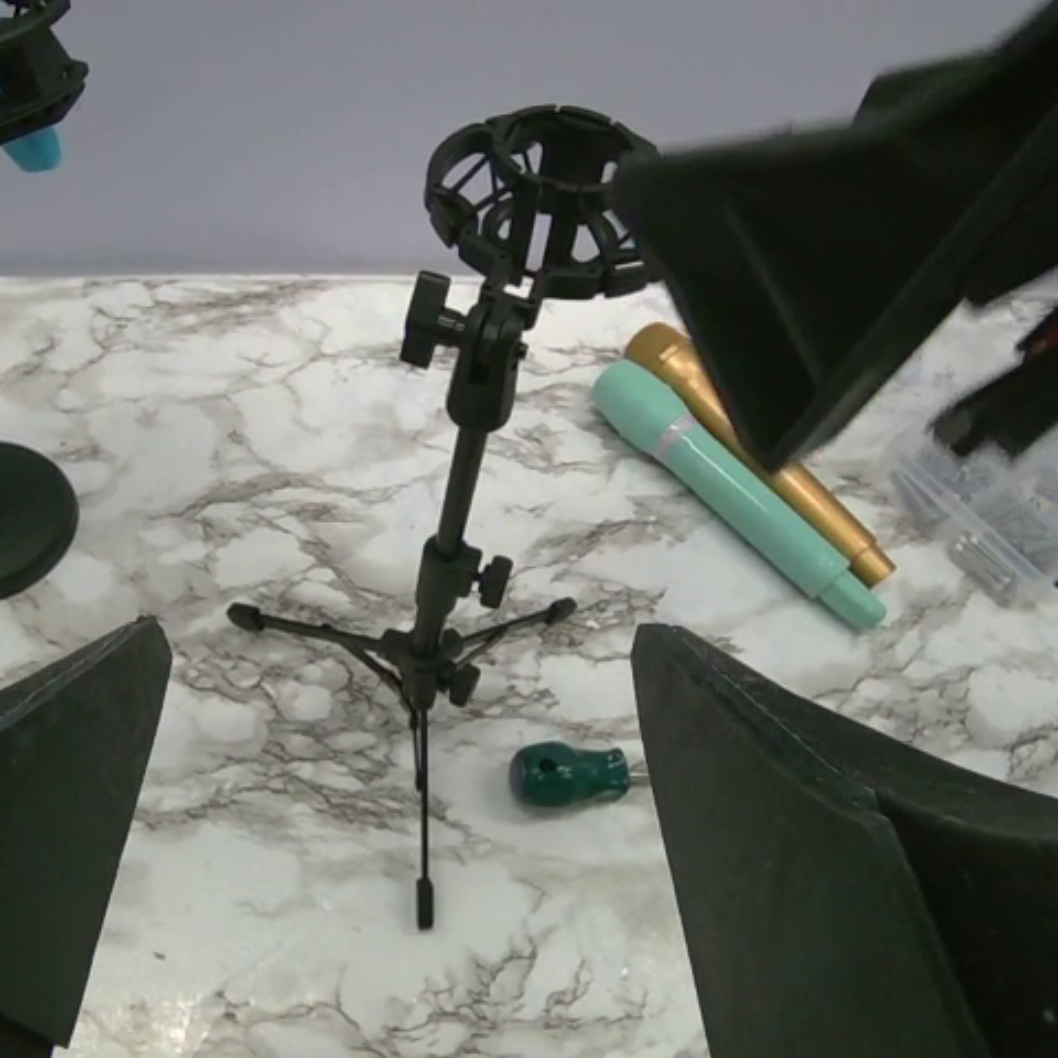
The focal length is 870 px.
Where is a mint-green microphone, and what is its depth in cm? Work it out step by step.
Position in the image: (640, 406)
Edges: (603, 372), (869, 627)
Apparent span = √((869 - 603)² + (627 - 372)²) = 368 px
Real span ≈ 23.4 cm
Depth = focal length · real span / apparent span = 870 · 23.4 / 368 = 55.3 cm
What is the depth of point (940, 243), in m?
0.135
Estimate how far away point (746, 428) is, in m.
0.170
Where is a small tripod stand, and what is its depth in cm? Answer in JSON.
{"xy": [424, 662], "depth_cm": 41.2}
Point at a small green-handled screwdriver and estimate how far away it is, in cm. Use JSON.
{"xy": [552, 772], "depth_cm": 42.8}
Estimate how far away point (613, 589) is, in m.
0.533
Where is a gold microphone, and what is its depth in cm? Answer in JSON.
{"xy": [660, 347], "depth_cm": 60.0}
